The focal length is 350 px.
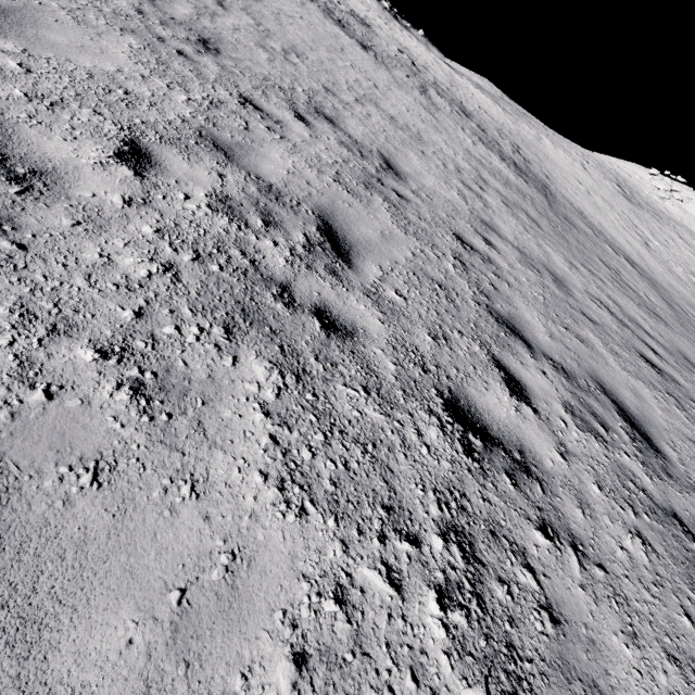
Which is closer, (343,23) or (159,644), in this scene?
(159,644)

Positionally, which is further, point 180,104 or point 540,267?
point 540,267

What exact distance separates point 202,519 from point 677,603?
10.7ft

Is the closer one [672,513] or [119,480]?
[119,480]

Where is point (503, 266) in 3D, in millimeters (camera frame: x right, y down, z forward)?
(2720, -1412, 6066)

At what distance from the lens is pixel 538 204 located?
40.5 ft

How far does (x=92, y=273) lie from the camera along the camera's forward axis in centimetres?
206

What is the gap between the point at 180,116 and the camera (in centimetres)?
405

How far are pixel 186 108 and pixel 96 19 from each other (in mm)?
2293

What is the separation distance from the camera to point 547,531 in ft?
7.68

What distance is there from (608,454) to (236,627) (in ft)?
12.0

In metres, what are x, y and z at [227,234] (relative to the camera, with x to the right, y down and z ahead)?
(-1.02, -0.97, 2.96)

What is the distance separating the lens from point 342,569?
5.21 ft

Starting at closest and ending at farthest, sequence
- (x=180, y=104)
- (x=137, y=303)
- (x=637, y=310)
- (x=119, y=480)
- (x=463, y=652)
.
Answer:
(x=119, y=480), (x=463, y=652), (x=137, y=303), (x=180, y=104), (x=637, y=310)

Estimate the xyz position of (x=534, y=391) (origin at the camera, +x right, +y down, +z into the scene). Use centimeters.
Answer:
(193, 45, 358)

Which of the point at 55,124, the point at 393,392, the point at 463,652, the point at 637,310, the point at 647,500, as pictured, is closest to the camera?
the point at 463,652

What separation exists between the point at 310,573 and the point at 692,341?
515 inches

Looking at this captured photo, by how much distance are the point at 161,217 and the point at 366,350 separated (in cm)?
190

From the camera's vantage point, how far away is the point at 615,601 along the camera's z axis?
2.20 m

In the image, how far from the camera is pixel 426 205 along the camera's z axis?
249 inches

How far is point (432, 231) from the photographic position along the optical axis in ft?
18.0

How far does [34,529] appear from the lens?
121cm

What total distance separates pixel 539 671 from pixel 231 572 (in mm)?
1573
